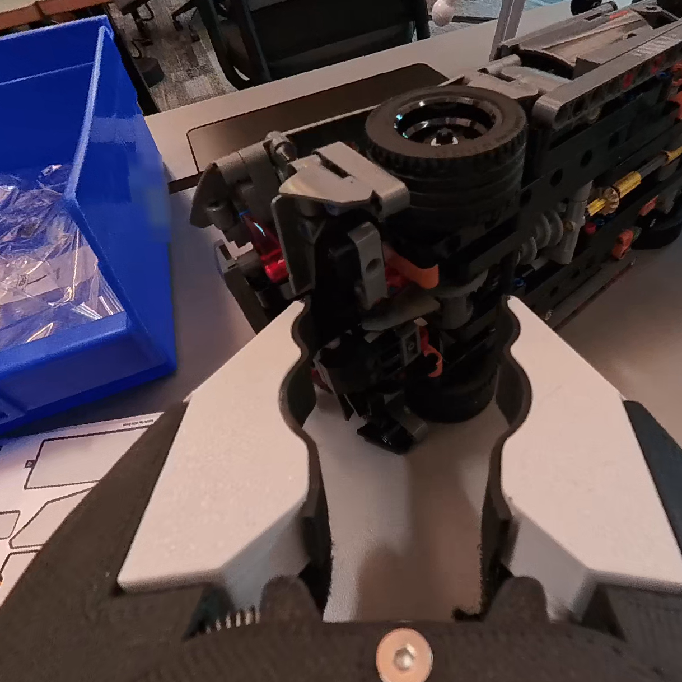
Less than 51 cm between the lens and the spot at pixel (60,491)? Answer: Yes
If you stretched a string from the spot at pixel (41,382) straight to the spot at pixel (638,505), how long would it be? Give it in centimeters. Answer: roughly 22.5 cm
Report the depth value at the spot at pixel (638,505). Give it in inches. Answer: 2.5 in, roughly.
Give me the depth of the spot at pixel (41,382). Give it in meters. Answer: Its depth is about 0.212 m.
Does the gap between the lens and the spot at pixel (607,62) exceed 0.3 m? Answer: No
